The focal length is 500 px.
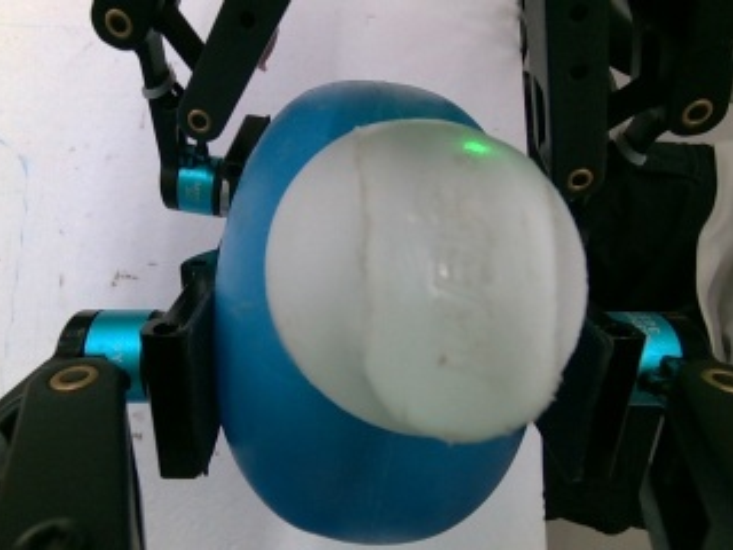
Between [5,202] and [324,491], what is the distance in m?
0.281

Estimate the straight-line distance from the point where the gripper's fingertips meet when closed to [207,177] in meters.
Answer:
0.070

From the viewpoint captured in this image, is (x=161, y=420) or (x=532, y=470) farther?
(x=532, y=470)

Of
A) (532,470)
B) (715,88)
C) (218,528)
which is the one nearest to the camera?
(715,88)

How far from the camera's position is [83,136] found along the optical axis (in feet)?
0.913

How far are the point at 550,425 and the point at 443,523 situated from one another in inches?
1.05

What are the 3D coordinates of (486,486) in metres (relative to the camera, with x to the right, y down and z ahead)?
(0.021, 0.038, 0.090)

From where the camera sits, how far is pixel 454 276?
0.202 ft

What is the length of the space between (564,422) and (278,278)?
0.058m

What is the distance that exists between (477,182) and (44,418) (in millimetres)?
62

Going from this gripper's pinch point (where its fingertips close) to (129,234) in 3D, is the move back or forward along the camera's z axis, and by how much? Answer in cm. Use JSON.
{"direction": "forward", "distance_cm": 15.9}

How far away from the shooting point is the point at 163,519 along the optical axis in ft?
0.822

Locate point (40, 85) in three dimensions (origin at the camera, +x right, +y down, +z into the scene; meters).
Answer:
(-0.194, -0.113, 0.279)

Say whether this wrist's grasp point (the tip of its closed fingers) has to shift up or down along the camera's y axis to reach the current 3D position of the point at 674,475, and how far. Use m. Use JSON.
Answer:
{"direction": "down", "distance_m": 0.020}

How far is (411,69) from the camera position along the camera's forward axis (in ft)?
1.029

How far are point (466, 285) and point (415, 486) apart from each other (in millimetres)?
40

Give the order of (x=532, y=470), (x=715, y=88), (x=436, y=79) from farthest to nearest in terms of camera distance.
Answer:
(x=436, y=79), (x=532, y=470), (x=715, y=88)

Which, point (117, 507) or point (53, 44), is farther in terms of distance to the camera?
point (53, 44)

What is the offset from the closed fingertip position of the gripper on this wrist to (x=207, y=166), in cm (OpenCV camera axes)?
(-4.9, -4.1, 3.4)

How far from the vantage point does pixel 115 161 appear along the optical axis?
27.9 cm

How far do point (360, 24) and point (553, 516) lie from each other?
0.391 metres

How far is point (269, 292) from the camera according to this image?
69 mm

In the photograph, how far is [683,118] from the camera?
0.400 ft

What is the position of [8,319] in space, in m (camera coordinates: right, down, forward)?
(-0.197, 0.025, 0.256)

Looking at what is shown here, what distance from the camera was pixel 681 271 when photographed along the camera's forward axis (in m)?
0.416

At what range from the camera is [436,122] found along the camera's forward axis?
0.070 m

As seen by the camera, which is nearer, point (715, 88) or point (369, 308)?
point (369, 308)
